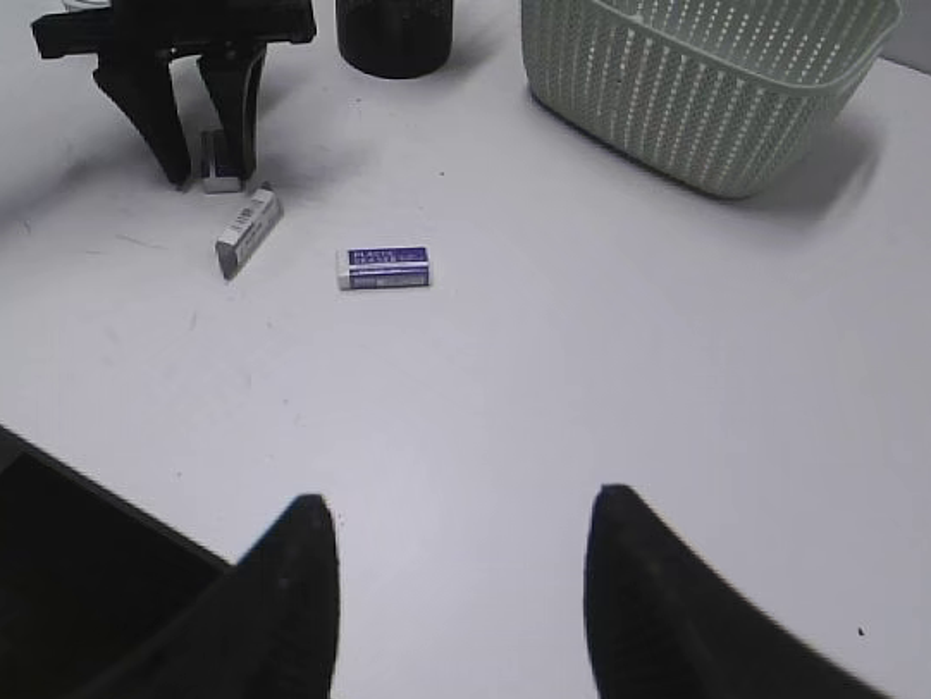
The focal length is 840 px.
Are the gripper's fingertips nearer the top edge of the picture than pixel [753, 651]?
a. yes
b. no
a.
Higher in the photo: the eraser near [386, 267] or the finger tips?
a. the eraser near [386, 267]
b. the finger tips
a.
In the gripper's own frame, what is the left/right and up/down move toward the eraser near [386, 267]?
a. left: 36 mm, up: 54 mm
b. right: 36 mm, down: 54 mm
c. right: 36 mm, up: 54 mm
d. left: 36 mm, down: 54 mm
d.
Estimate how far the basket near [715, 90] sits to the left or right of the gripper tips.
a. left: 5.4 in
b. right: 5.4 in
b.
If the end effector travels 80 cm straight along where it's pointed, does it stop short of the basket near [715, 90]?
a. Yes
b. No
b.
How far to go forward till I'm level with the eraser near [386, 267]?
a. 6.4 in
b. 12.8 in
b.
